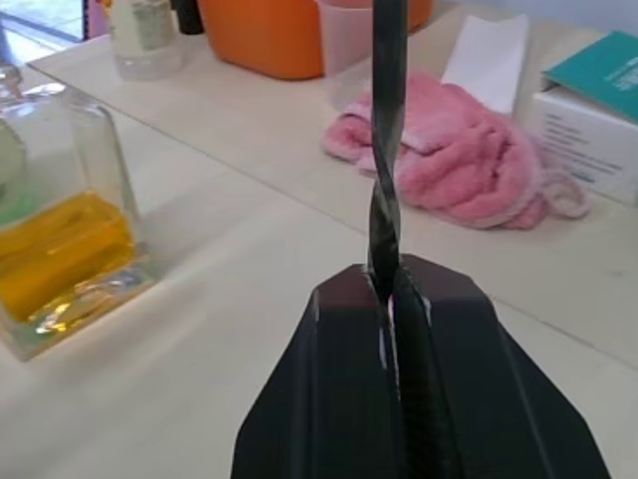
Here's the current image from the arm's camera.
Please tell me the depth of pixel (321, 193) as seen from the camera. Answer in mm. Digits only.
470
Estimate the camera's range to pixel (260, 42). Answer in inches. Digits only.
23.9
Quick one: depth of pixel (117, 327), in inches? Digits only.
14.9
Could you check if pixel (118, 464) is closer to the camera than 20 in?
yes
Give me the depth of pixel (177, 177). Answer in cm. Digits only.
50.0
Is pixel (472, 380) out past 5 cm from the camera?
yes
